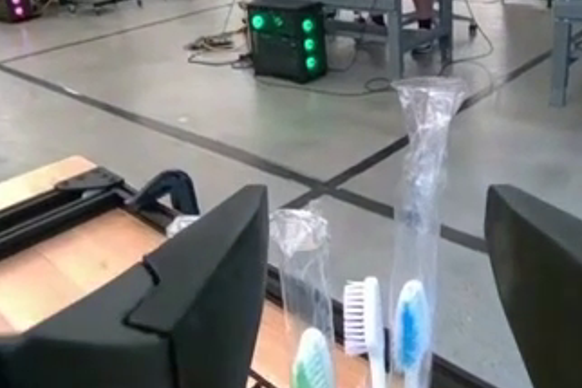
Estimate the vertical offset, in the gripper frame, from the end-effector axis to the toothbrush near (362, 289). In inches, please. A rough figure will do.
down: 4
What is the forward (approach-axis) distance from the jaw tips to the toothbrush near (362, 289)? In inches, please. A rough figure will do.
4
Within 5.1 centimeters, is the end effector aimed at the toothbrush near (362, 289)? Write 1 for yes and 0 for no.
0
